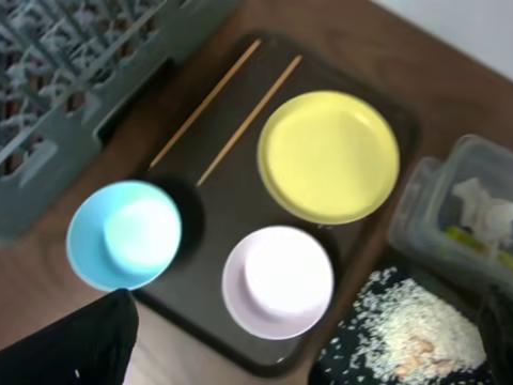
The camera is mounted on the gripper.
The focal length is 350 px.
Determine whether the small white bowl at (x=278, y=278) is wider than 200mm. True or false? False.
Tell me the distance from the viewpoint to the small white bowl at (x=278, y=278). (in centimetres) 41.9cm.
